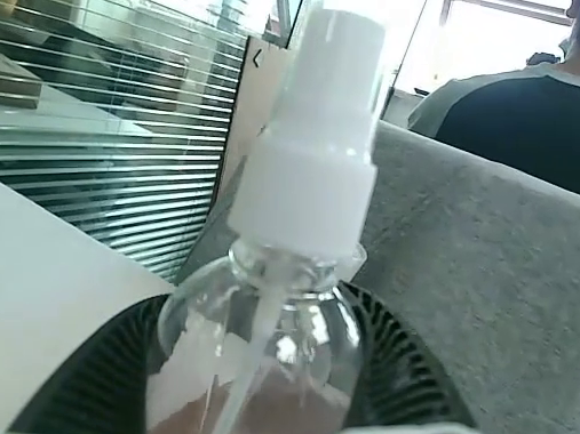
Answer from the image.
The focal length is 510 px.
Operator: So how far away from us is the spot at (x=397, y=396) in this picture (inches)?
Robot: 3.7 inches
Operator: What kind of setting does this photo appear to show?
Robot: It looks like an indoor office-like space with a white surface and a grey partition.
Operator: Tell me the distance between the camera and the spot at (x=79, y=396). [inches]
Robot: 3.4 inches
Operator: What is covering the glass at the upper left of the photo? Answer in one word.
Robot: Blinds
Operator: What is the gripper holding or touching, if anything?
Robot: It is holding a clear spray bottle with a white top between its black ribbed fingers.
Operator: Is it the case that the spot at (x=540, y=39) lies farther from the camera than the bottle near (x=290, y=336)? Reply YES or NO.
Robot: YES
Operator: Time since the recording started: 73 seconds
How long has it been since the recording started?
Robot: It has been 73 seconds since the recording started.
